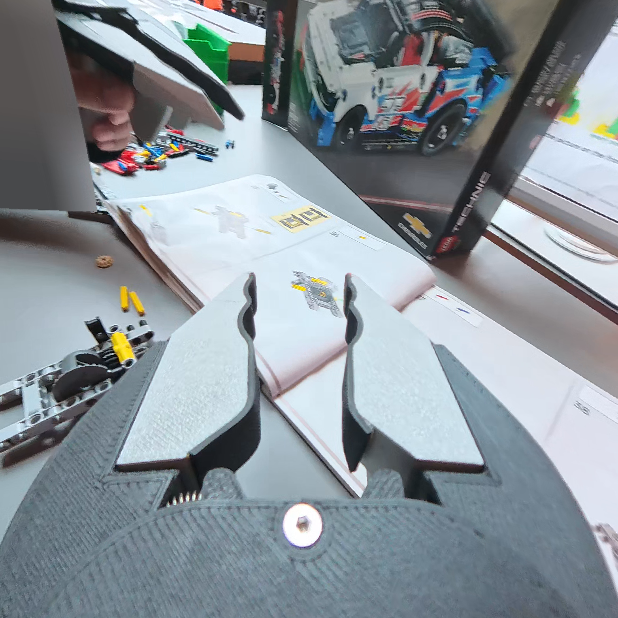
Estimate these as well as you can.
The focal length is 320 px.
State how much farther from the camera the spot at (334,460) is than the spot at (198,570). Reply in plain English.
The spot at (334,460) sits 13.1 cm further back.
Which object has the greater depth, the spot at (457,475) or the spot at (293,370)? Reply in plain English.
The spot at (293,370).
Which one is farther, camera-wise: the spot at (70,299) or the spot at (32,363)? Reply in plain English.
Farther: the spot at (70,299)
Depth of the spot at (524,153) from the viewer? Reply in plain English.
The depth is 27.7 cm.
